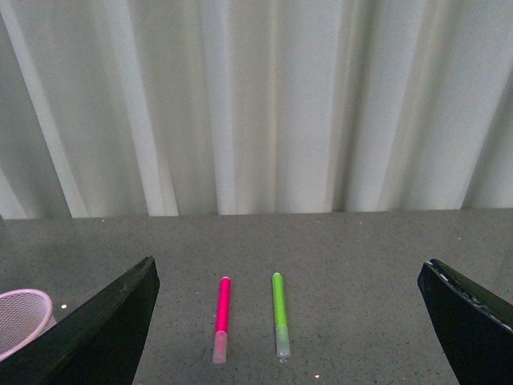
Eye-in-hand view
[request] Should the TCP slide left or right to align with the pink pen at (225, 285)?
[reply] That's left.
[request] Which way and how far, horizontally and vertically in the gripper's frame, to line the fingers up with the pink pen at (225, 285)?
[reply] The sideways and vertical offset from the gripper's axis to the pink pen at (225, 285) is 5.5 centimetres to the left and 28.2 centimetres down.
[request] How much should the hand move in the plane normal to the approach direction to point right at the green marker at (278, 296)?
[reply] It's 2.2 centimetres to the right and 27.8 centimetres down.
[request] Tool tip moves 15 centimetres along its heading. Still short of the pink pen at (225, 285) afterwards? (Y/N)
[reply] Y.
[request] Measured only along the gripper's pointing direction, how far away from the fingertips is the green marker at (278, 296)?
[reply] Looks like 24.3 centimetres.
